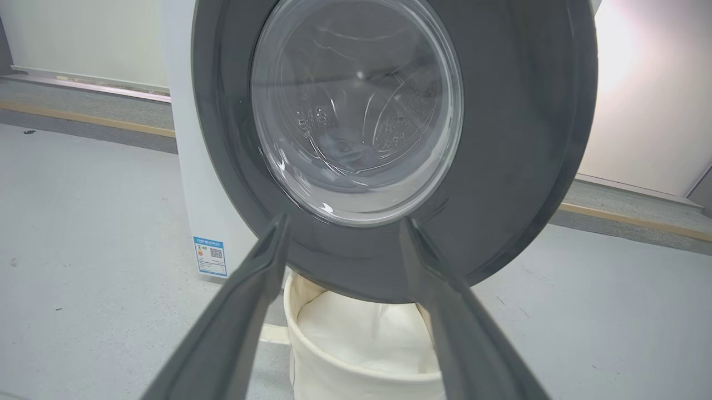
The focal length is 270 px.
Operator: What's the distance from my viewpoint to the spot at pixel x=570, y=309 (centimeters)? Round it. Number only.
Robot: 80
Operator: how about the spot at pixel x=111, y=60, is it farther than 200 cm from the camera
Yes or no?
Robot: no
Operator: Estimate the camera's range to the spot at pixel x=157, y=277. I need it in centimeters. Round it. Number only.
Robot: 68
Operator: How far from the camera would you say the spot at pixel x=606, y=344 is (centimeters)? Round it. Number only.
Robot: 70
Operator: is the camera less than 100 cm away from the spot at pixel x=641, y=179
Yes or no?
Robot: no
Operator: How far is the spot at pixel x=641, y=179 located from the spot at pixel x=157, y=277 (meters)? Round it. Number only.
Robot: 2.17
